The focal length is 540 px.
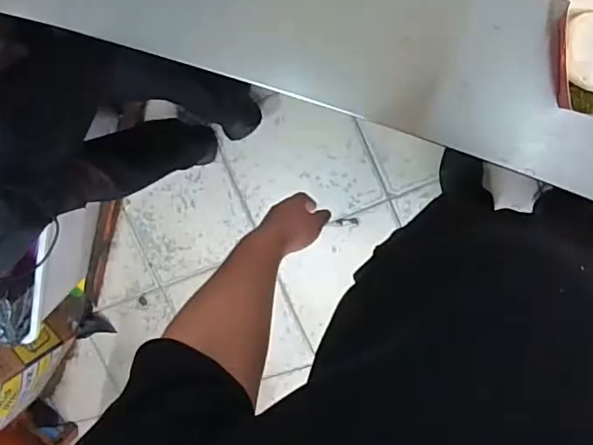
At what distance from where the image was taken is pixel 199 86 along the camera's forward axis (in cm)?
128.6

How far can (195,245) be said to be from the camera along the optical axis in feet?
5.719

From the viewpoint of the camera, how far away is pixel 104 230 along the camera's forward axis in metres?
1.744

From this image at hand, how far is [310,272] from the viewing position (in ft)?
5.383

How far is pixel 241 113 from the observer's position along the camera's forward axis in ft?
4.647

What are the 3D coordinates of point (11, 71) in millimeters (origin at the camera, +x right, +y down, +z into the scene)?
(-587, -296, 959)

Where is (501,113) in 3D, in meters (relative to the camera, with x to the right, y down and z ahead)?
(0.237, -0.125, 0.584)

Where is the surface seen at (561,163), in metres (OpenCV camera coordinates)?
(0.312, -0.067, 0.580)

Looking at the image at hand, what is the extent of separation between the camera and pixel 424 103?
0.602m

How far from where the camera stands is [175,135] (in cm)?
141.0

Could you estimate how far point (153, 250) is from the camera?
1.787 metres

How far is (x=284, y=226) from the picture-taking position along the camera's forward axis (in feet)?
2.160
